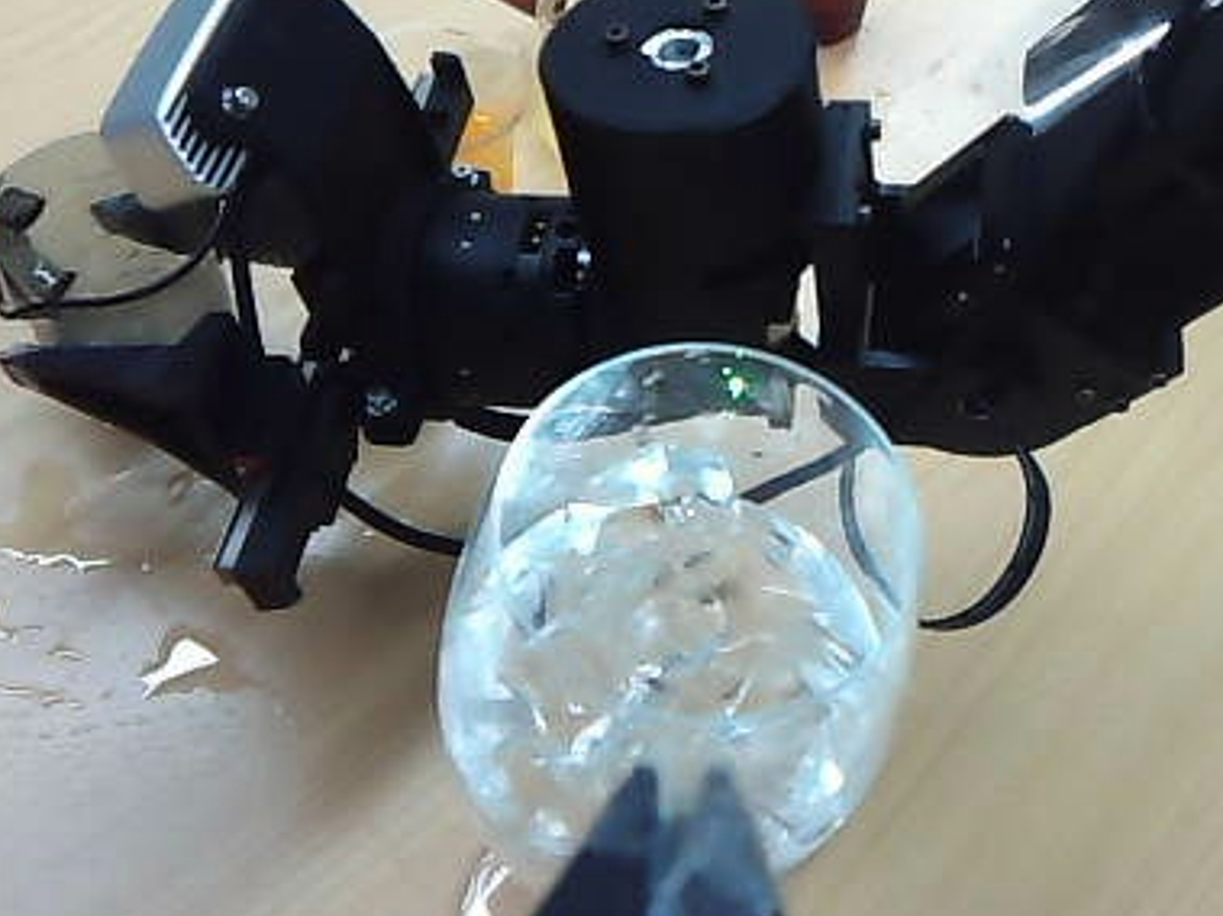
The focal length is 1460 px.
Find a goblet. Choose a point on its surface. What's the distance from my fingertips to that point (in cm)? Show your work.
Where the fingertips would meet: pixel (671, 829), depth: about 9.5 cm
Goblet: pixel (685, 595), depth: about 23.4 cm
Ahead = object depth - fingertip depth = 23.4 - 9.5 = 13.9 cm
Right of the fingertips: about -1.1 cm
Down from the fingertips: about 1.9 cm
Total distance = sqrt(ahead^2 + right^2 + down^2) = sqrt(13.9^2 + (-1.1)^2 + 1.9^2) = 14.1 cm
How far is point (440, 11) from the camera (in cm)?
57.6
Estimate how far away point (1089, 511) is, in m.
0.47
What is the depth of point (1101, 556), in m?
0.46
